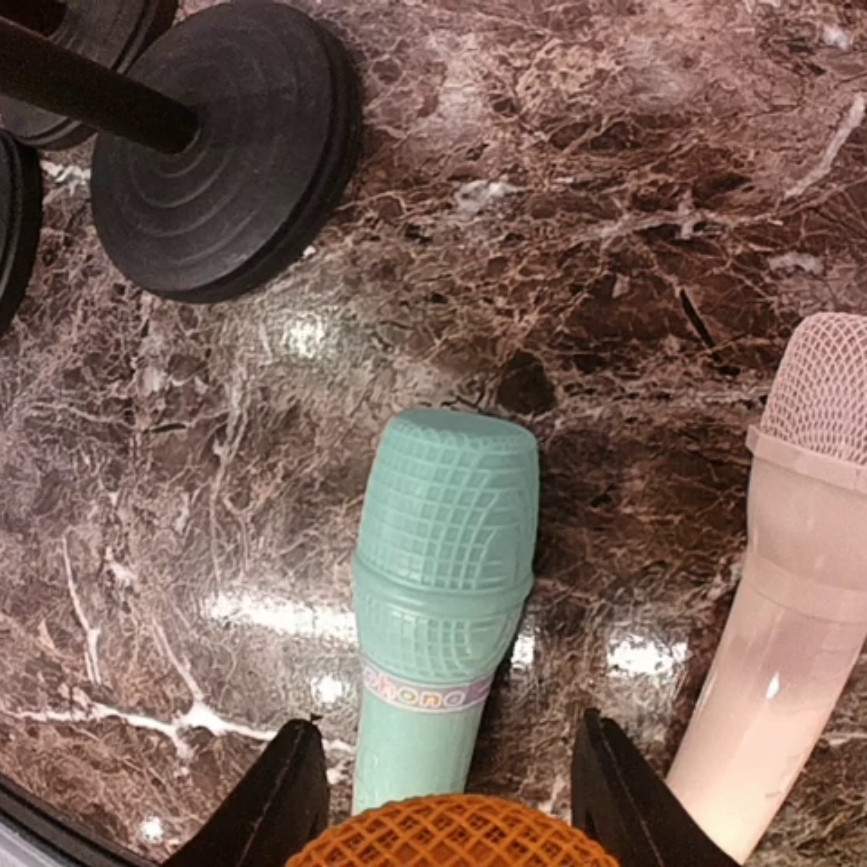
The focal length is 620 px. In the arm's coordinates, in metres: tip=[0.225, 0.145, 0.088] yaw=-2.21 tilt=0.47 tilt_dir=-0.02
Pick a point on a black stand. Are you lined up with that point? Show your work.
Black stand: at (224, 161)
Going straight down, the gripper lands at: (509, 641)
Error right in the picture ≈ -0.089 m
Error up in the picture ≈ 0.130 m
Picture right, in the arm's axes = (cos(yaw), sin(yaw)) = (cos(-2.21), sin(-2.21)) = (-0.597, -0.803)
Picture up, in the arm's axes = (-sin(yaw), cos(yaw)) = (0.803, -0.597)
Move = error right * picture right + error up * picture up = -0.089 * (-0.597, -0.803) + 0.130 * (0.803, -0.597) = (0.158, -0.006) m
Goal = tip + move = (0.225, 0.145) + (0.158, -0.006) = (0.383, 0.139) m
Length of the move = sqrt(0.158^2 + (-0.006)^2) = 0.158 m
Lined up (within 0.02 m)? 0.158 >= 0.02, so no
